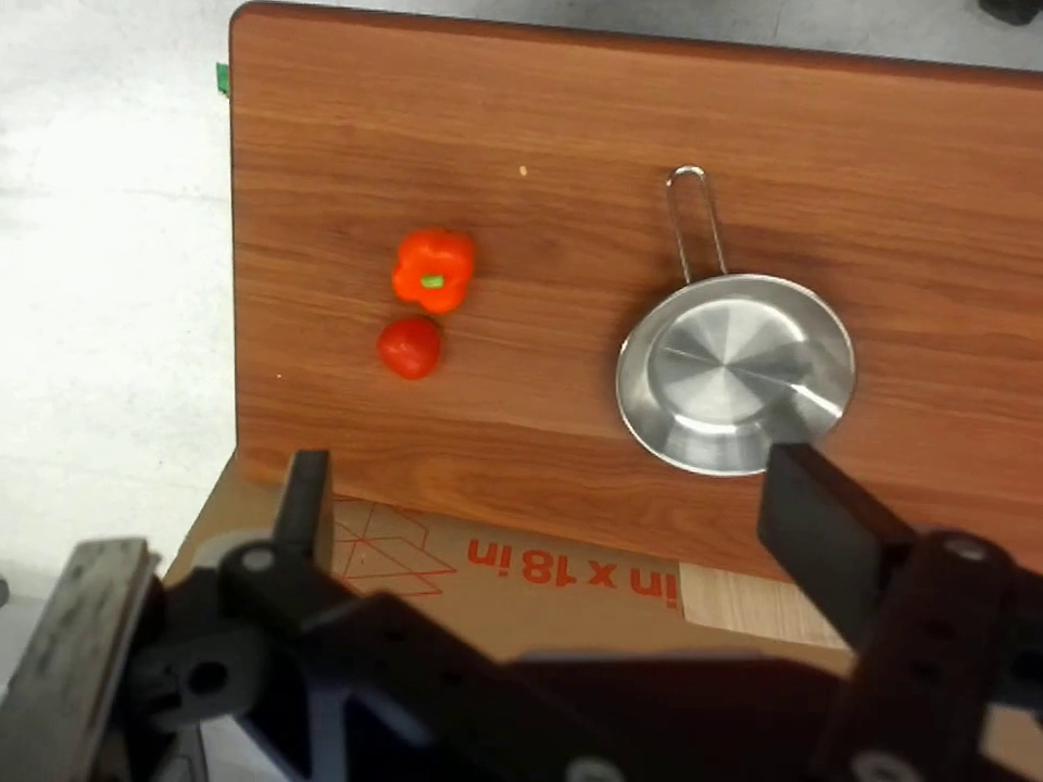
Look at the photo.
Is the shiny round pan at column 729, row 368 lost if only the left half of the frame is kept? -> yes
If the robot turned its wrist camera as little as possible so that the shiny round pan at column 729, row 368 just slipped out of view, would it turn right or left? -> left
